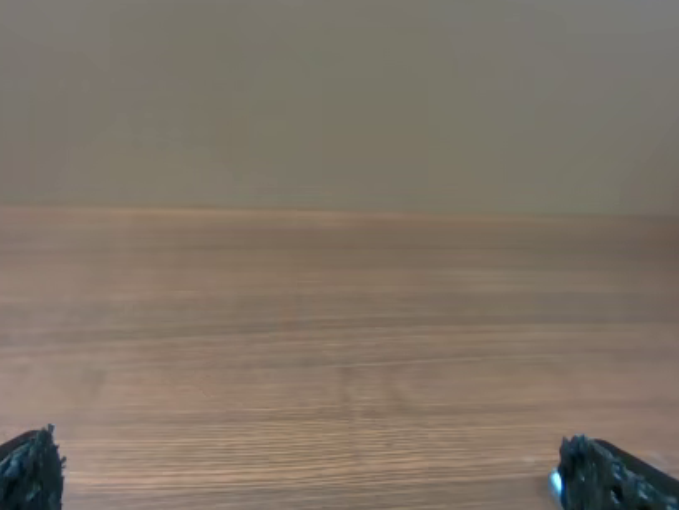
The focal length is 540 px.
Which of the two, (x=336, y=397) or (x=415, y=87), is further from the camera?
(x=415, y=87)

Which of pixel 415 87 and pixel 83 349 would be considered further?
pixel 415 87

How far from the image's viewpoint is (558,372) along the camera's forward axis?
0.408 meters

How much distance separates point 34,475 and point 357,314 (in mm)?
374

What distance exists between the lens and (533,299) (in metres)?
0.500

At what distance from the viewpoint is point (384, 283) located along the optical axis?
1.651ft

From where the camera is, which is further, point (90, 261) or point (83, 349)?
point (90, 261)

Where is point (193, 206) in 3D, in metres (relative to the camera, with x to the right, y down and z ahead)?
(-0.169, -0.055, 0.618)

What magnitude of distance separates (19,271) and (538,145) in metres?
0.566

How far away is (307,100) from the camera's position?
22.81 inches

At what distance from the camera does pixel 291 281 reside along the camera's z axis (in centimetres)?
49.1

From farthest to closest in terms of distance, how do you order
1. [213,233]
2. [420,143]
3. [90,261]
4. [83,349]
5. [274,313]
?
[420,143] > [213,233] > [90,261] > [274,313] > [83,349]

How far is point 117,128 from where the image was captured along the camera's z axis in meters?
0.565

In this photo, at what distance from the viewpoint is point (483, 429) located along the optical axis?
349 mm

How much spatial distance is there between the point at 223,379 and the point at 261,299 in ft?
0.341

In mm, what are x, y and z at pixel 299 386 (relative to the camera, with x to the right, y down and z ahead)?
(-28, 91, 368)

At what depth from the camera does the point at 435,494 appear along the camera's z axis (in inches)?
11.83

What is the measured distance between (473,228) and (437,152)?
0.098 m

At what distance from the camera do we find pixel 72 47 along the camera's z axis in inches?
20.56

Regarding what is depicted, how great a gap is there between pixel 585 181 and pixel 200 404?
0.549 meters

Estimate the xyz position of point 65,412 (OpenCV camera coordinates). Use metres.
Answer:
(-0.172, 0.099, 0.327)

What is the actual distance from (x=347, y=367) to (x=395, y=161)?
0.309 meters

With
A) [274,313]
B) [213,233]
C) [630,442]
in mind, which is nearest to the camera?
[630,442]
